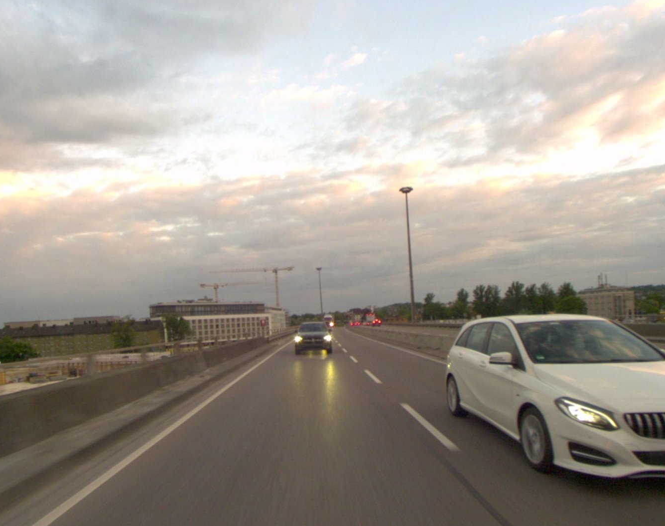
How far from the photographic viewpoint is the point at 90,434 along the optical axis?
5928mm

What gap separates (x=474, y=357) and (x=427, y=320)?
198ft

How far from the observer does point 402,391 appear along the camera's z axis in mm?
10193

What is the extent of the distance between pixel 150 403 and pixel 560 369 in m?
7.08

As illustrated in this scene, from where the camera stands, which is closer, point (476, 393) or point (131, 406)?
point (476, 393)

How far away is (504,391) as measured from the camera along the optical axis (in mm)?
5352

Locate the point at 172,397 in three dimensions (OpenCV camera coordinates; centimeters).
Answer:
(-338, 280, 905)

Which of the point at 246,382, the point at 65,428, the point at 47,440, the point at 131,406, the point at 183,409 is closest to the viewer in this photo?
the point at 47,440

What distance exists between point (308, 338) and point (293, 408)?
12950 mm

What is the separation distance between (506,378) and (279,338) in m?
32.2

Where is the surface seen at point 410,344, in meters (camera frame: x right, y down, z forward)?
(4.56, 4.88, 26.81)

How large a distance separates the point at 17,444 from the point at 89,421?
156 cm

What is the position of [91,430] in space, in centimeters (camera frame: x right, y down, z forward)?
(-351, 241, 613)

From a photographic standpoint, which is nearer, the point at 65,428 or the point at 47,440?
the point at 47,440

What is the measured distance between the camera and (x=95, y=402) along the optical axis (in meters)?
6.60

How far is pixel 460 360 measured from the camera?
21.1 feet

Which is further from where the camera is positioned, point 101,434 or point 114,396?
point 114,396

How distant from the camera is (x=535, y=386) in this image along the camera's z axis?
5.27 metres

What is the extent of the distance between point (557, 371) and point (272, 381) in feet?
27.9

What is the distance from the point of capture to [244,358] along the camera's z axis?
1895 cm

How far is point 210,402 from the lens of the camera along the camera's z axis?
30.6 feet

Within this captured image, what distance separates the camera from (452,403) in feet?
22.6

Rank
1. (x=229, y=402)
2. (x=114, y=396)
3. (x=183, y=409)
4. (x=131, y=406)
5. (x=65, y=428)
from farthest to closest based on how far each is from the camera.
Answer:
(x=229, y=402) > (x=183, y=409) > (x=131, y=406) > (x=114, y=396) > (x=65, y=428)
